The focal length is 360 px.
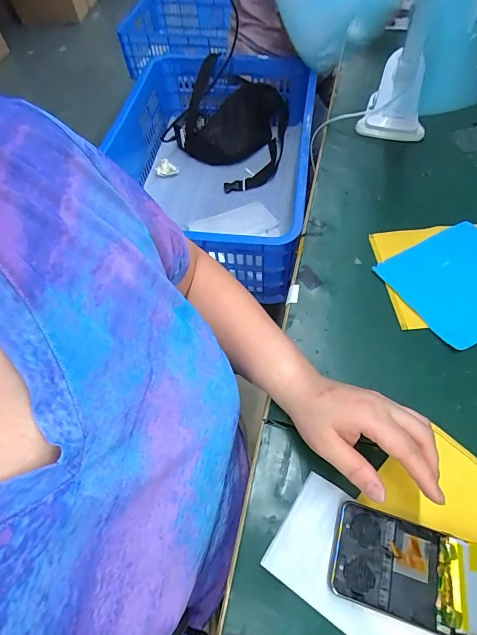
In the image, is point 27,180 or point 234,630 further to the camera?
point 234,630

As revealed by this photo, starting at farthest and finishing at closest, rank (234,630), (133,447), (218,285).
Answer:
(218,285) → (234,630) → (133,447)

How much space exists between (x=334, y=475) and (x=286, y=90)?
3.006 feet

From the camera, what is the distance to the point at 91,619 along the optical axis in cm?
19.2

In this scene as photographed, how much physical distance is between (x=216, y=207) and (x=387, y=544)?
71.9 centimetres

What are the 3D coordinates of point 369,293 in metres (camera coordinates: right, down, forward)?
(0.165, -0.030, 0.457)

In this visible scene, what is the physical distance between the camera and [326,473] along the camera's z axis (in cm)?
34.7

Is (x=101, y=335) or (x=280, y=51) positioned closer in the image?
(x=101, y=335)

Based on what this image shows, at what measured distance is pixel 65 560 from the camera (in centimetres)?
18.5

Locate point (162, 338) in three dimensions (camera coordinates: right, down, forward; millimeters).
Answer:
(-53, 15, 251)

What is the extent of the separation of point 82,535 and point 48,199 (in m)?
0.185

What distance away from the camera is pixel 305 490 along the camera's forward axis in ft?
1.130

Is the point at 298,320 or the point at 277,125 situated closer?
the point at 298,320

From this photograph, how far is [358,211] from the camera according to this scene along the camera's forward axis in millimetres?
528

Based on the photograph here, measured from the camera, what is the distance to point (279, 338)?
0.379 m

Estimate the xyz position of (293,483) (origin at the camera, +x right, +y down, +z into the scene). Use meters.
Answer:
(0.054, 0.160, 0.349)

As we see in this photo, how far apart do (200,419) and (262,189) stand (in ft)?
2.357

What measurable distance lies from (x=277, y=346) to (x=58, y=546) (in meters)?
0.244

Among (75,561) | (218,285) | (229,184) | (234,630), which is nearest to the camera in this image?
(75,561)

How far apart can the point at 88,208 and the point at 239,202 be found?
0.669m

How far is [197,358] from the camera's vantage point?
0.276 metres

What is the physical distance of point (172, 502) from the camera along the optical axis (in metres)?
0.244

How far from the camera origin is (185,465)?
253mm
